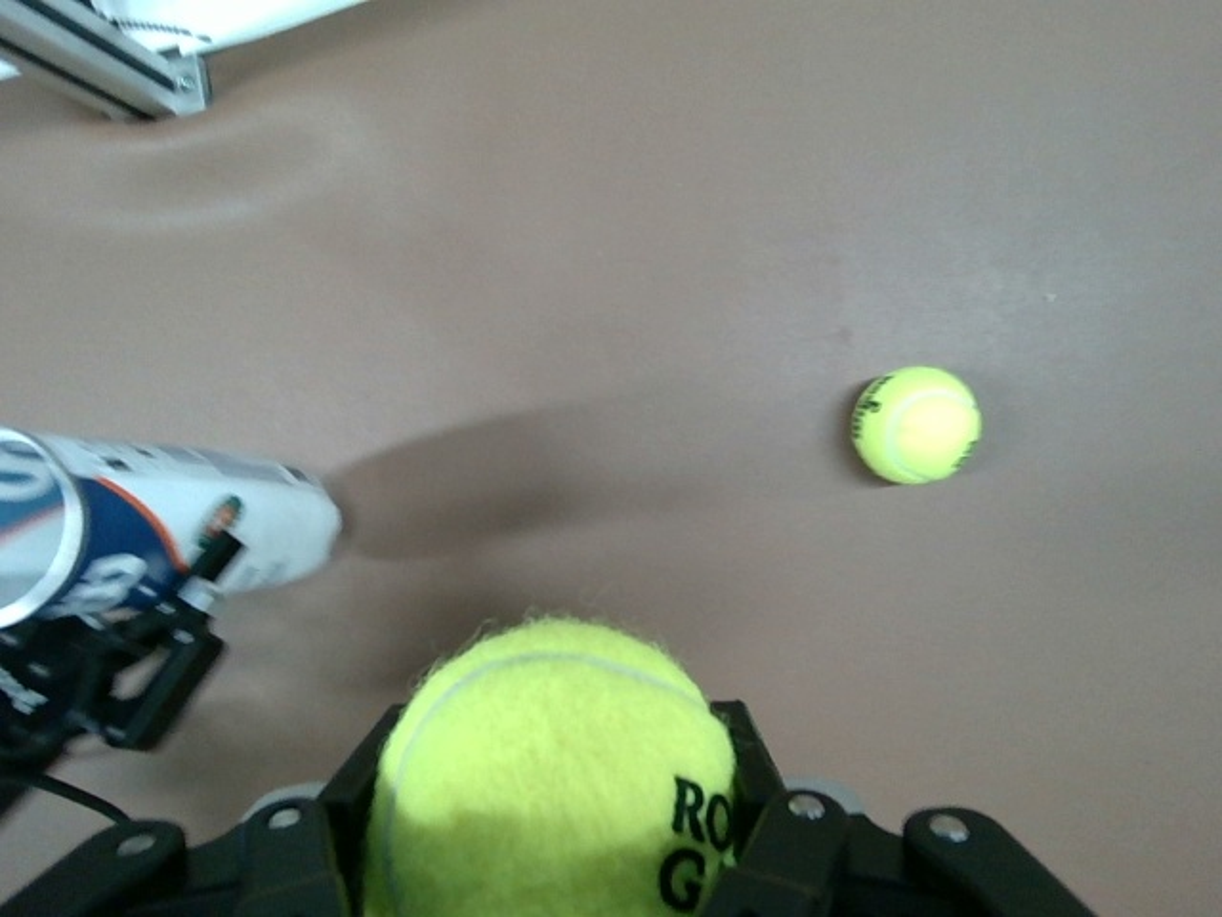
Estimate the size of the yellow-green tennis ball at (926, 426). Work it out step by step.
Actual span ≈ 6.8 cm
Edges: (852, 426), (980, 426)
Span in the image = 980 - 852 = 128 px
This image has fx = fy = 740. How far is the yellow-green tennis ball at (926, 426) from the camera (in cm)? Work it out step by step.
Depth = focal length × actual span / span in the image = 740 × 6.8 / 128 = 39.3 cm
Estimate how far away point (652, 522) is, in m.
0.487
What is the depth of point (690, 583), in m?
0.486
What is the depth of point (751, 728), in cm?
14.0
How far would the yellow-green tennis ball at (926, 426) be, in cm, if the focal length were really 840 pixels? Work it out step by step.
Depth = focal length × actual span / span in the image = 840 × 6.8 / 128 = 44.6 cm
